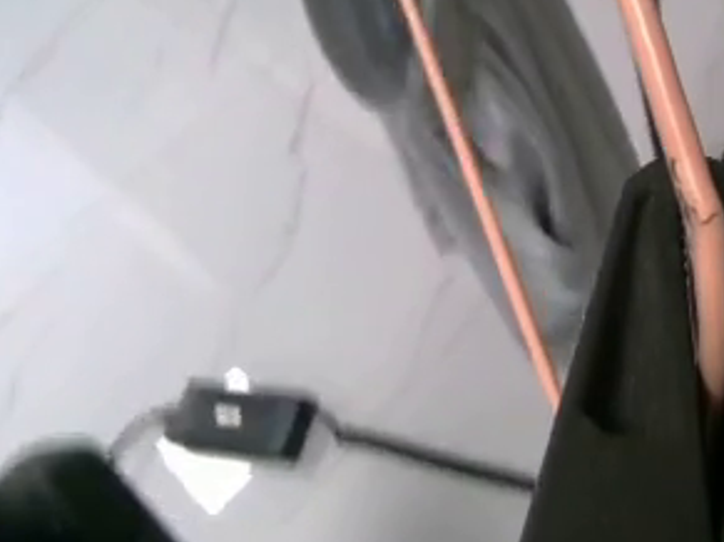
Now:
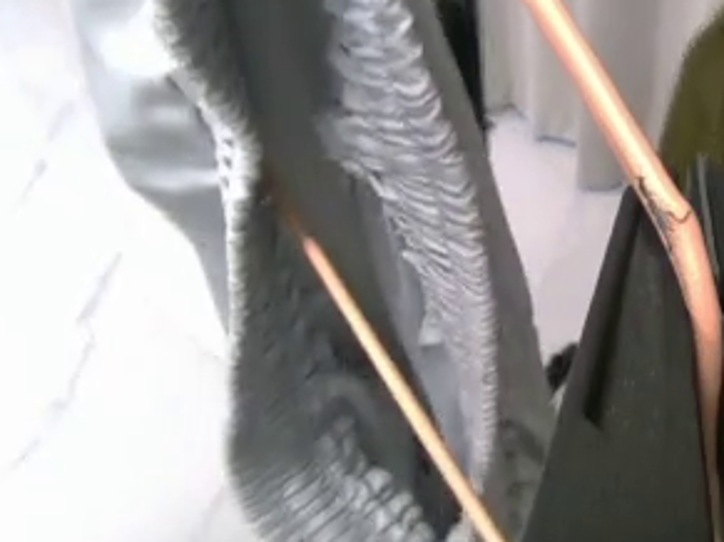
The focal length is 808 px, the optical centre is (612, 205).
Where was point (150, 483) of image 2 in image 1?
[378, 288]
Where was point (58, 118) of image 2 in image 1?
out of view
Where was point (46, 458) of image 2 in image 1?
[290, 272]
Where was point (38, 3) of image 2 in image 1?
out of view
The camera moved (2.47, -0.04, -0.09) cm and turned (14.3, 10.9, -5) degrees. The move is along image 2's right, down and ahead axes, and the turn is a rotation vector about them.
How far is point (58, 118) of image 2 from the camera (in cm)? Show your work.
Same point in image 1: out of view, so can't triangulate
Estimated depth ≈ 182.5 cm
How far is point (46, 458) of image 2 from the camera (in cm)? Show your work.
Same point in image 1: (290, 272)
Lens distortion: too large to triangulate
Estimated depth ≈ 120.3 cm
